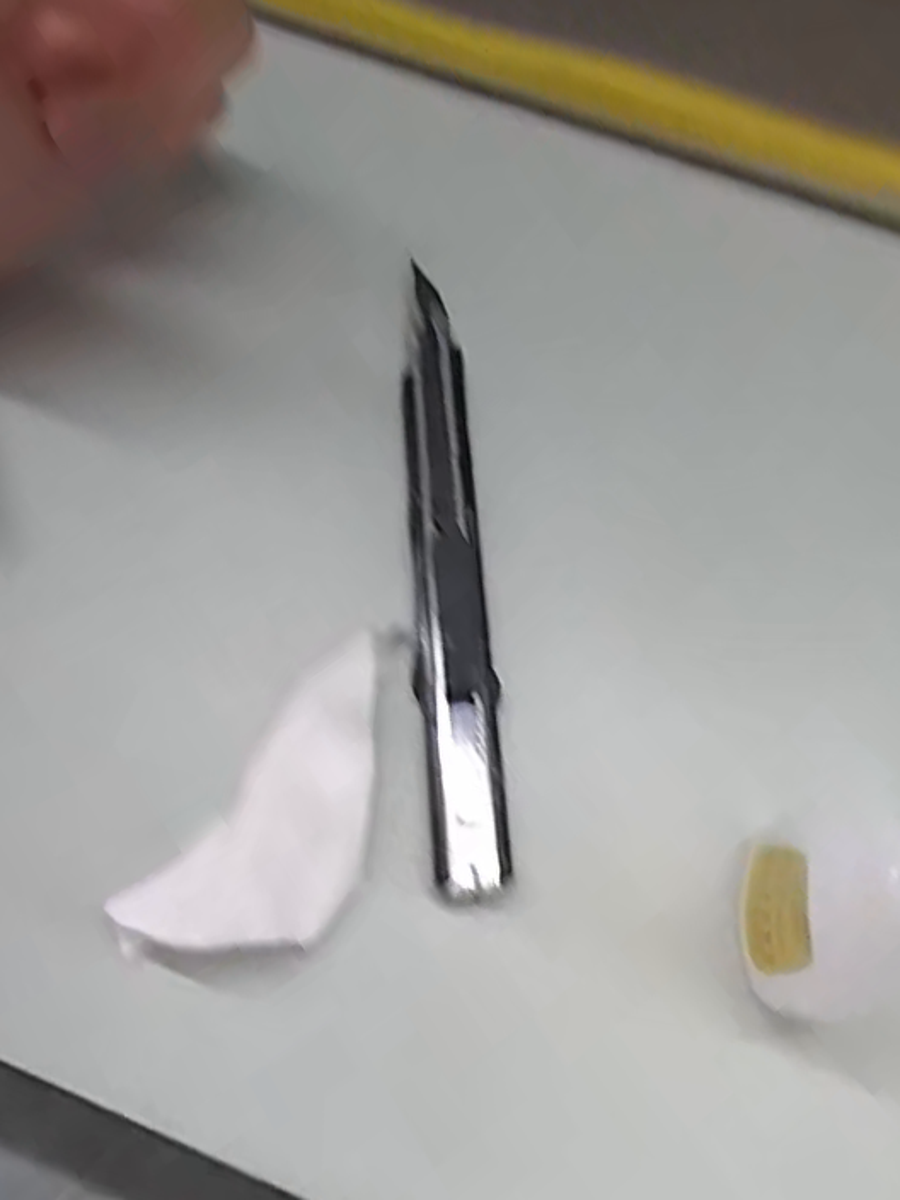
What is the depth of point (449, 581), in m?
0.202
